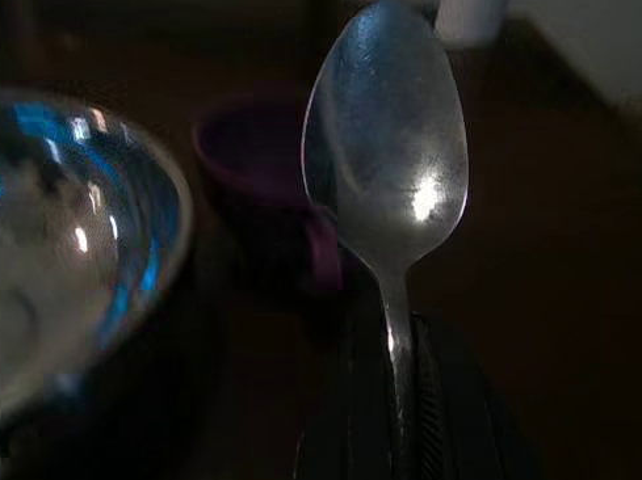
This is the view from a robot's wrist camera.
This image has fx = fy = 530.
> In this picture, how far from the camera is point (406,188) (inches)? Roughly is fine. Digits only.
5
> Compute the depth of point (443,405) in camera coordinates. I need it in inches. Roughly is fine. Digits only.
3
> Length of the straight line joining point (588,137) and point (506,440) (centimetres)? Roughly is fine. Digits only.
45
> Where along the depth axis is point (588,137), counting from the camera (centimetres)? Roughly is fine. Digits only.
45
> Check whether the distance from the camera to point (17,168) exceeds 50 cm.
no
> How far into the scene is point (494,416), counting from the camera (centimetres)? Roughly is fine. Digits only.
7
